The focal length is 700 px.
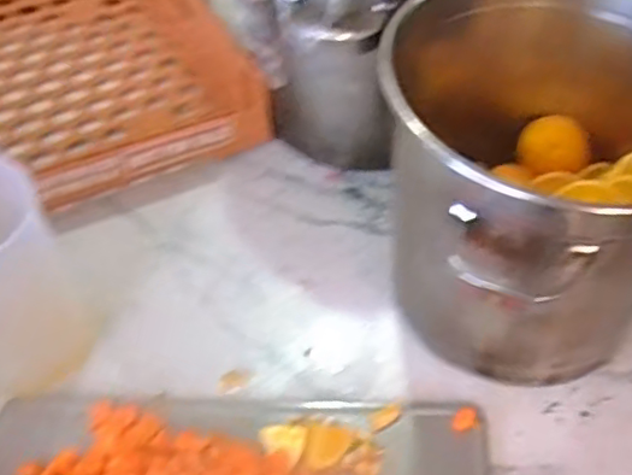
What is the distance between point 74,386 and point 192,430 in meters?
0.144

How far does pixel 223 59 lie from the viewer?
3.346ft

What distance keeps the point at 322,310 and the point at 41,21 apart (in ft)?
2.201

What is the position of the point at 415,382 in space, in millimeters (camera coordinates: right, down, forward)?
(104, 150, 709)

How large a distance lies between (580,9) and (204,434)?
0.532m

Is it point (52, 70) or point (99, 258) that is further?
point (52, 70)

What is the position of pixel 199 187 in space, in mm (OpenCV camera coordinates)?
(-132, -57, 882)

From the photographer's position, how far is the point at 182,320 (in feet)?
2.582

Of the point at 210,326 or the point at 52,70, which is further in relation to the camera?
the point at 52,70

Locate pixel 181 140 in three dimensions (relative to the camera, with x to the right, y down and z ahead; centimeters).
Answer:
(-15.9, -11.8, 92.4)

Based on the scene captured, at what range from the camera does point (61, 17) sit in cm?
114.6

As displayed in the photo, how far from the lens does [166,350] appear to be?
0.772 m

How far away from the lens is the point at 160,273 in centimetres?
80.8

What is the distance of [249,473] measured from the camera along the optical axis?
63.9 centimetres

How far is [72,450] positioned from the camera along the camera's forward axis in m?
0.672

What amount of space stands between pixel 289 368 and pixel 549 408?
0.882 feet

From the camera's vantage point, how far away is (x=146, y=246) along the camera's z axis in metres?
0.812

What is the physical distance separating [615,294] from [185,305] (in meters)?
0.451

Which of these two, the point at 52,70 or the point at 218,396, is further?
the point at 52,70

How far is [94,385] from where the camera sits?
29.52 inches

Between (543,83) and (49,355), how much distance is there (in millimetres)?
562
